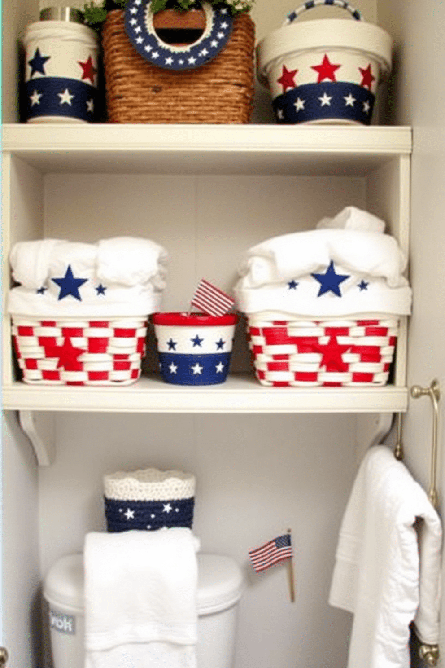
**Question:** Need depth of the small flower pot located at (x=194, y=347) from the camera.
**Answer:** It's 2.08 meters away.

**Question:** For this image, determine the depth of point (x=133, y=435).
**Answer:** Around 2.36 meters.

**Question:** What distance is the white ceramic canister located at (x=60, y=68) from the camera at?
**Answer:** Somewhere near 2.07 meters.

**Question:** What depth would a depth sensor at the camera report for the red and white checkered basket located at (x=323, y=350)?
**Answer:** 2.05 meters from the camera.

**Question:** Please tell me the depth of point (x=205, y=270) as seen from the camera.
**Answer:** I'd say 2.33 meters.

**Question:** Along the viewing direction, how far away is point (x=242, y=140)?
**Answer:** Approximately 2.02 meters.

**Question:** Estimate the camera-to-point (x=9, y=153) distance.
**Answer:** 2.04 meters or so.

